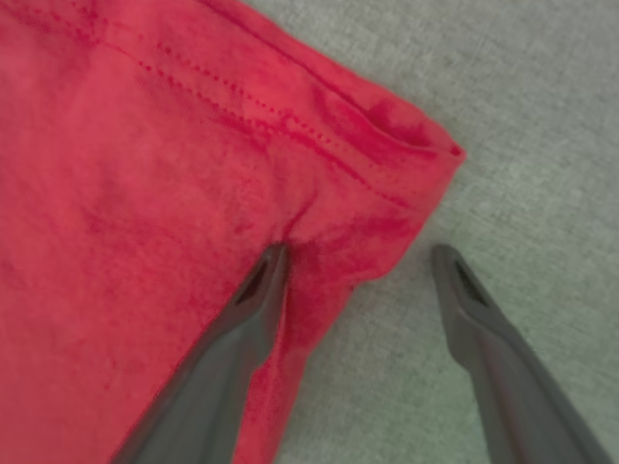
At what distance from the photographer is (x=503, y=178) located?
0.322ft

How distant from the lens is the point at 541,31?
0.091 m

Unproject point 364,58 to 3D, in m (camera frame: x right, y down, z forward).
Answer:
(0.015, -0.048, 0.100)

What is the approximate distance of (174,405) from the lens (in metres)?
0.063

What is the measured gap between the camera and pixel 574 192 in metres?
0.095

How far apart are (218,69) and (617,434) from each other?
15.8 cm

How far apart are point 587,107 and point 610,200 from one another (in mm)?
27

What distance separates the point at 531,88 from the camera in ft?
0.308

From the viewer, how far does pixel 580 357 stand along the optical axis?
0.101 m

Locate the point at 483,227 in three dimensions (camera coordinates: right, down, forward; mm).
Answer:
(50, -1, 100)

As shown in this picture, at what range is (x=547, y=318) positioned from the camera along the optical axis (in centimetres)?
10.1

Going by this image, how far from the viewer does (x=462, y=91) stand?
3.81 inches

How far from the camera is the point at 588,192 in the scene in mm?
95

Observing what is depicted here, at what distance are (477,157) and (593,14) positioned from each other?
49 mm

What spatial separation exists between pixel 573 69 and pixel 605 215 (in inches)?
1.66

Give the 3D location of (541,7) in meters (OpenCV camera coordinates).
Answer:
(0.062, -0.061, 0.091)

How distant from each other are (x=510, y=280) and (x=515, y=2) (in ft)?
0.250

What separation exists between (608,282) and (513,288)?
0.093ft
